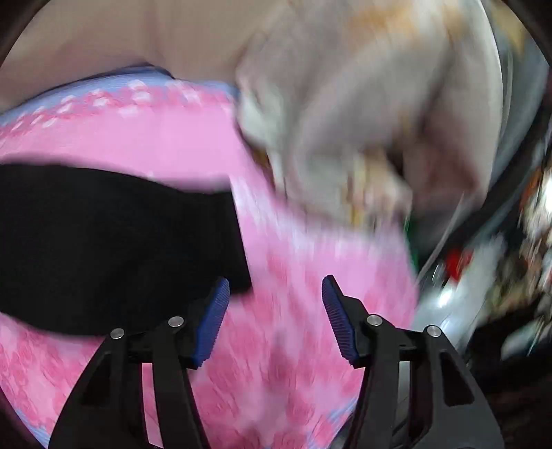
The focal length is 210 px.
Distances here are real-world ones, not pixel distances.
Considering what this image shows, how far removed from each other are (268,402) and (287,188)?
0.851ft

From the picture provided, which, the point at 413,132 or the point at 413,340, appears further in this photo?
the point at 413,132

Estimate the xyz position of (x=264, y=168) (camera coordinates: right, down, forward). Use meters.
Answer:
(-0.017, -0.093, 0.334)

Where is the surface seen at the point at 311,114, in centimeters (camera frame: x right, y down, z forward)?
(4.4, -14.0, 24.0)

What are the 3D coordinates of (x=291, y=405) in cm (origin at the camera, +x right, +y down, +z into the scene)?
(1.5, 17.0, 15.3)

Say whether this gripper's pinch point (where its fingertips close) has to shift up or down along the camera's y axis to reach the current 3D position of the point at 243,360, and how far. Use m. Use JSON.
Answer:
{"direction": "down", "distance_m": 0.079}

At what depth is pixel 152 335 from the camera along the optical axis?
6.4 centimetres

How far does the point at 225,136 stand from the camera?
35.0cm

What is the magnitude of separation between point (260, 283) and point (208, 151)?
22.6 centimetres

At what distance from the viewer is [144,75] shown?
1.129ft

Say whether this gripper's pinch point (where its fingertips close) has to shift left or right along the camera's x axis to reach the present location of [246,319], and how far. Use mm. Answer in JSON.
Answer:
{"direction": "left", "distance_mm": 28}

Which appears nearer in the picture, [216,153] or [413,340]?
[413,340]

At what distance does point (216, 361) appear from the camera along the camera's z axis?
15.1cm

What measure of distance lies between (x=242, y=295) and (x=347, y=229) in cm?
21.9

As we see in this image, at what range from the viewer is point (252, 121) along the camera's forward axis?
318mm

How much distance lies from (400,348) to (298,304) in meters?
0.161

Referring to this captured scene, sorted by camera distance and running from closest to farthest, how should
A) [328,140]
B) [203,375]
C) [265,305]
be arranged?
1. [203,375]
2. [265,305]
3. [328,140]

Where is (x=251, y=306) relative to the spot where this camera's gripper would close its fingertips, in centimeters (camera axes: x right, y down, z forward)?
(-2.3, 3.8, 6.2)

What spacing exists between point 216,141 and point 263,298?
267 mm

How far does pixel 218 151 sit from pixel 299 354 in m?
0.307

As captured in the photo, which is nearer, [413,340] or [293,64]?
[413,340]

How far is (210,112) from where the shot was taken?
0.364 metres

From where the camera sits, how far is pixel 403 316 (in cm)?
35.3

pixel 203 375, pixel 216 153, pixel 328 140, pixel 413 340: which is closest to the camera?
pixel 413 340

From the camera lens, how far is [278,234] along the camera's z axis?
0.268 metres

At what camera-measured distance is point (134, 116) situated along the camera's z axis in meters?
0.299

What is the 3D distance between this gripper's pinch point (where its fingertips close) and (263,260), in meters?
0.106
